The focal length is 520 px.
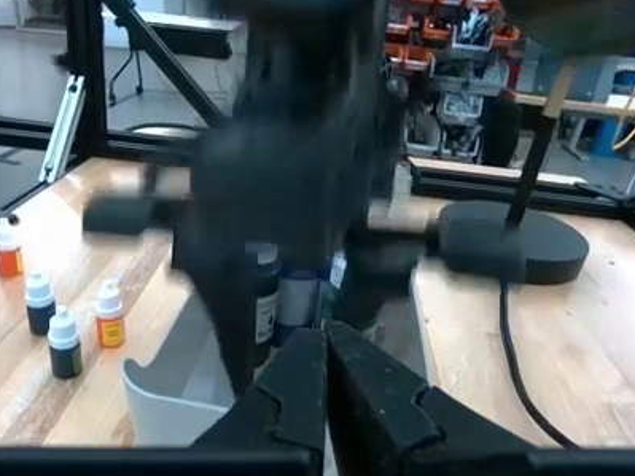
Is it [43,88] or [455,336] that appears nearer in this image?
[455,336]

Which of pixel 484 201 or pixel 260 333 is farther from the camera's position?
pixel 484 201

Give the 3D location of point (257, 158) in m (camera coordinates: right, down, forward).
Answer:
(-0.018, -0.024, 0.156)

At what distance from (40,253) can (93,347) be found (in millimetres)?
155

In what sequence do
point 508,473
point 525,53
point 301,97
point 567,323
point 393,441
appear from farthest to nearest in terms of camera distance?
point 525,53 → point 567,323 → point 301,97 → point 393,441 → point 508,473

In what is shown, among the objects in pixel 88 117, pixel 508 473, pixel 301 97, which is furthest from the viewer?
pixel 88 117

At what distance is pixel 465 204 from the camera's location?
0.620m

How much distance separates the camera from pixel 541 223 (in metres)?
0.591

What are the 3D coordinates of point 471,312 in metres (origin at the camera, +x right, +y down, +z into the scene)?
(0.131, 0.064, 0.455)

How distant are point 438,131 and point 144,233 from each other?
2.174 meters

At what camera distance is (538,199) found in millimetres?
707

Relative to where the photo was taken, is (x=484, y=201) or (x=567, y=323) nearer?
(x=567, y=323)

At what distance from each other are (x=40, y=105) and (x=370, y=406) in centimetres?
345.9

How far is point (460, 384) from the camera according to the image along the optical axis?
36.8cm

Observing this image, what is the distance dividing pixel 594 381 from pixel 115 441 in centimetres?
33.4

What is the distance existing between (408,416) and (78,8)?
2.288 ft

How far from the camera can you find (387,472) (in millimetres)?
64

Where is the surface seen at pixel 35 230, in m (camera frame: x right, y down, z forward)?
(-0.279, -0.008, 0.491)

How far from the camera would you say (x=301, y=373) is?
7.8cm

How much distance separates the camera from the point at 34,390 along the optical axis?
0.995 ft

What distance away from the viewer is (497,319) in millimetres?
449

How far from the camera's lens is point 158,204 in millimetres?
219

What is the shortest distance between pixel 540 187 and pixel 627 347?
351 millimetres
